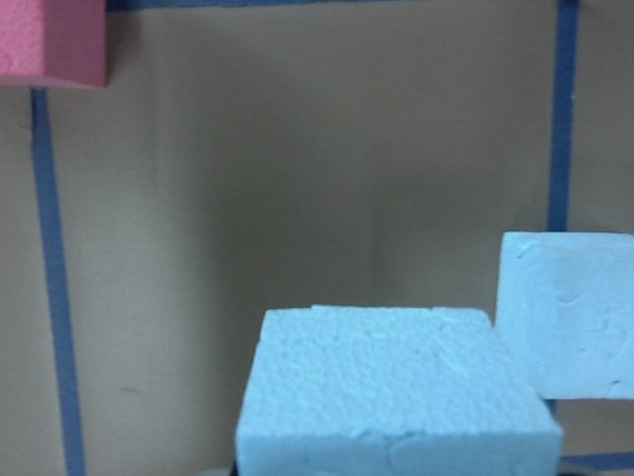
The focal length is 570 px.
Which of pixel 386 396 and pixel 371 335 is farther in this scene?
pixel 371 335

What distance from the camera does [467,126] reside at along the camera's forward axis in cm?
26.6

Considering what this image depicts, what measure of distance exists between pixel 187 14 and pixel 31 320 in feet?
0.537

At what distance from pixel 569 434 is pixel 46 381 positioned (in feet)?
0.873

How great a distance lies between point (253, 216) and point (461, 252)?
10.2 cm

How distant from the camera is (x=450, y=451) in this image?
107 mm

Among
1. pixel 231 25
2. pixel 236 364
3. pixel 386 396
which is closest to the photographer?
pixel 386 396

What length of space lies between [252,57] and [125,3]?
0.061 metres

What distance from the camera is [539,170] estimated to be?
27.0cm

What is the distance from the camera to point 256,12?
0.257 meters

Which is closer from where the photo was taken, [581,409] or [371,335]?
[371,335]

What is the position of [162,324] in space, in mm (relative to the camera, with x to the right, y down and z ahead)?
(-75, 42, 283)

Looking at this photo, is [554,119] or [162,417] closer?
[554,119]

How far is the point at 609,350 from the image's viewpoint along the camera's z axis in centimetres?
22.7

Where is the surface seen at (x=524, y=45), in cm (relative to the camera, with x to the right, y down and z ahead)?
(9.5, -8.9, 26.0)

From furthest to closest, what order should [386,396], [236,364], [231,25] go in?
[236,364] → [231,25] → [386,396]

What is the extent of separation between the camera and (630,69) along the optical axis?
0.859ft

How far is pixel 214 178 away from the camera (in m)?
0.271

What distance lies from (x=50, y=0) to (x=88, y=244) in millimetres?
113

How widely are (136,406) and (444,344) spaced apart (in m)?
0.203

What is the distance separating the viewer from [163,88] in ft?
0.864

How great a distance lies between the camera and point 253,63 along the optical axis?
0.261 metres

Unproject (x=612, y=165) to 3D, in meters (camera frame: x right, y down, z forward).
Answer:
(0.141, -0.035, 0.270)
